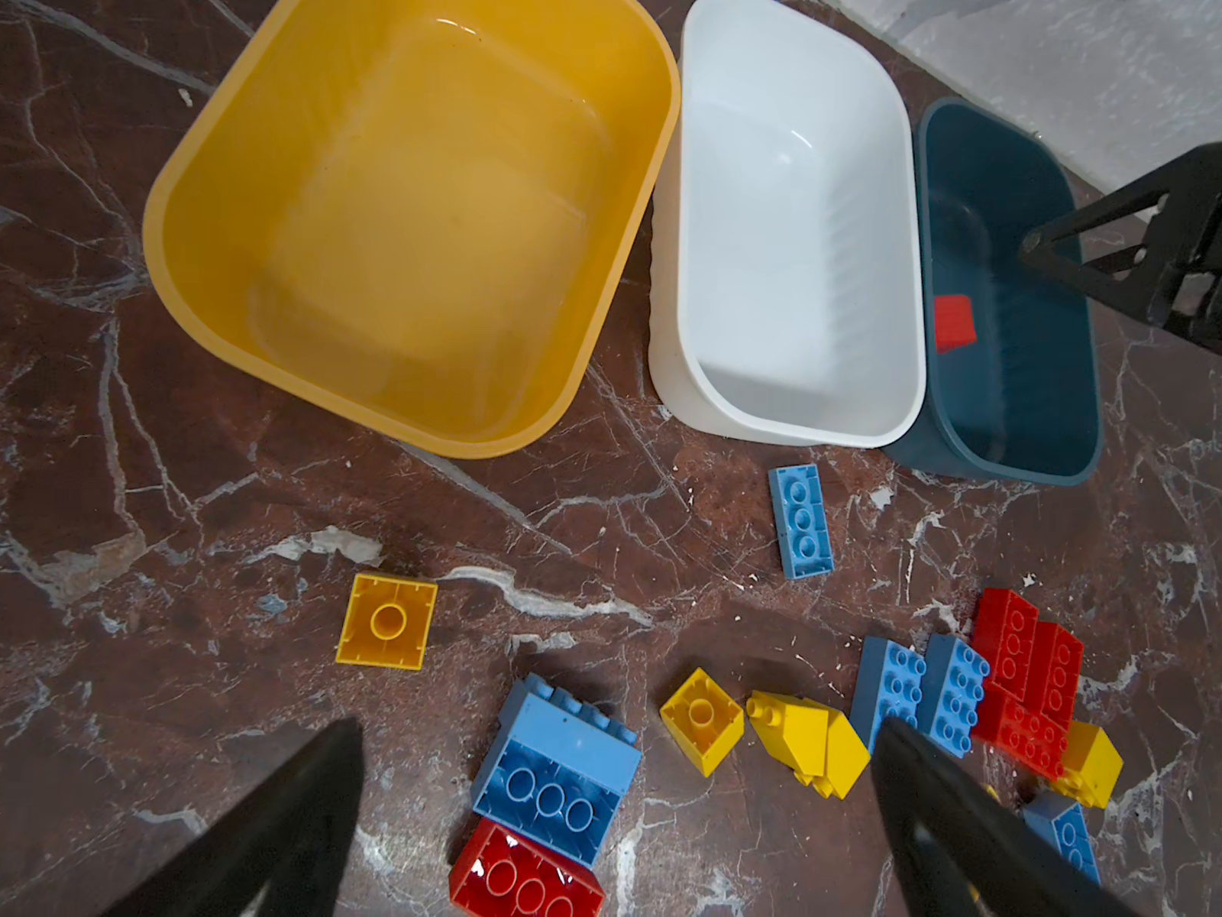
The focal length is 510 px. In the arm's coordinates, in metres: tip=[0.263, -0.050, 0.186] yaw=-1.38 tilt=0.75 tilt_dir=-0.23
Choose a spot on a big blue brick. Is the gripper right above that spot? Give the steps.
Big blue brick: pixel (952, 685)
Spot straight below the gripper: (484, 639)
Gap right in the image ~ 0.299 m
Gap up in the image ~ -0.038 m
Image right, in the arm's axes = (cos(yaw), sin(yaw)) = (cos(-1.38), sin(-1.38)) = (0.190, -0.982)
Image up, in the arm's axes = (-sin(yaw), cos(yaw)) = (0.982, 0.190)
Move = gap right * image right + gap up * image up = 0.299 * (0.190, -0.982) + (-0.038) * (0.982, 0.190) = (0.019, -0.301) m
Goal = tip + move = (0.263, -0.050) + (0.019, -0.301) = (0.282, -0.351) m
Distance to move = sqrt(0.019**2 + (-0.301)**2) = 0.302 m
Lined up (within 0.02 m)? 0.302 >= 0.02, so no
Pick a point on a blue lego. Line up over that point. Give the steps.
Blue lego: pixel (800, 517)
Spot straight below the gripper: (484, 639)
Gap right in the image ~ 0.191 m
Gap up in the image ~ 0.061 m
Image right, in the arm's axes = (cos(yaw), sin(yaw)) = (cos(-1.38), sin(-1.38)) = (0.190, -0.982)
Image up, in the arm's axes = (-sin(yaw), cos(yaw)) = (0.982, 0.190)
Move = gap right * image right + gap up * image up = 0.191 * (0.190, -0.982) + 0.061 * (0.982, 0.190) = (0.096, -0.176) m
Goal = tip + move = (0.263, -0.050) + (0.096, -0.176) = (0.359, -0.226) m
Distance to move = sqrt(0.096**2 + (-0.176)**2) = 0.200 m
Already lined up (within 0.02 m)? 0.200 >= 0.02, so no
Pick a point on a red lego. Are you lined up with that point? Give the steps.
Red lego: pixel (1055, 666)
Spot straight below the gripper: (484, 639)
Gap right in the image ~ 0.407 m
Gap up in the image ~ -0.034 m
Image right, in the arm's axes = (cos(yaw), sin(yaw)) = (cos(-1.38), sin(-1.38)) = (0.190, -0.982)
Image up, in the arm's axes = (-sin(yaw), cos(yaw)) = (0.982, 0.190)
Move = gap right * image right + gap up * image up = 0.407 * (0.190, -0.982) + (-0.034) * (0.982, 0.190) = (0.044, -0.406) m
Goal = tip + move = (0.263, -0.050) + (0.044, -0.406) = (0.307, -0.456) m
Distance to move = sqrt(0.044**2 + (-0.406)**2) = 0.408 m
Lined up (within 0.02 m)? 0.408 >= 0.02, so no
